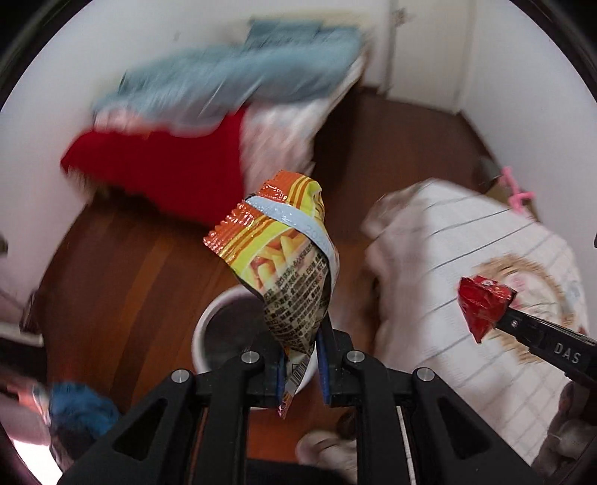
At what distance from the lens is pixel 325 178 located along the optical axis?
1.10 m

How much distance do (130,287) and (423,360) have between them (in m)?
1.06

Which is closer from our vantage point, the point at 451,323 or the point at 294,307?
the point at 294,307

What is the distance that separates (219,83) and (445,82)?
242.1cm

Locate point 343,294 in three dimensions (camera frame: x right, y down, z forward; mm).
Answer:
(149, 141, 770)

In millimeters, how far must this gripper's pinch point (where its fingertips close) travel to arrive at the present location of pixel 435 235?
320

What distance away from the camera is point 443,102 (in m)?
1.70

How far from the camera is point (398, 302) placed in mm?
373

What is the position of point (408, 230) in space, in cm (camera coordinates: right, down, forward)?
(21.6, -4.5, 41.8)

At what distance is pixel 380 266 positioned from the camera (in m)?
0.51

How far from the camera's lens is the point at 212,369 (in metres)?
0.41

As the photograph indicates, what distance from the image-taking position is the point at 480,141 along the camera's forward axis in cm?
134.8

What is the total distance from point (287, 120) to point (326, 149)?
0.82 m

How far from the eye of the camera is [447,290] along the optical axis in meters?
0.29

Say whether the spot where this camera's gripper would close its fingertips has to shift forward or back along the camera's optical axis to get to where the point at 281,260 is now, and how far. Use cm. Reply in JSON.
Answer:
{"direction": "back", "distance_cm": 5.7}

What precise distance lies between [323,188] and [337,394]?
1.06 meters

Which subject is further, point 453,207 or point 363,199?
point 363,199

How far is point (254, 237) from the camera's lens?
7.3cm

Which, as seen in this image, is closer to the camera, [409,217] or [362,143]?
[409,217]

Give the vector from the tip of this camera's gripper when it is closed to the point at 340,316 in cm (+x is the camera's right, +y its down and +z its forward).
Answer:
(13.3, 17.3, 59.7)

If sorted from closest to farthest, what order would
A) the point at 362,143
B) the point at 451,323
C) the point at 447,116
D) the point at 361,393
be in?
the point at 361,393
the point at 451,323
the point at 362,143
the point at 447,116

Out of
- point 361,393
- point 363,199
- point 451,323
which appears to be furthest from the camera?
point 363,199

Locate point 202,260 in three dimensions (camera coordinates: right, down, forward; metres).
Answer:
(-0.389, 0.029, 0.858)

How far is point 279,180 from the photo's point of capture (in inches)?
3.79

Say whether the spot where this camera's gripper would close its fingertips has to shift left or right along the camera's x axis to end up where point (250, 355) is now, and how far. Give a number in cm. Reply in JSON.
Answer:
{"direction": "left", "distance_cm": 1.8}

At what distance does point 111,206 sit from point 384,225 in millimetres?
1562

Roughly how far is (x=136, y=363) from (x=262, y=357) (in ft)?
2.94
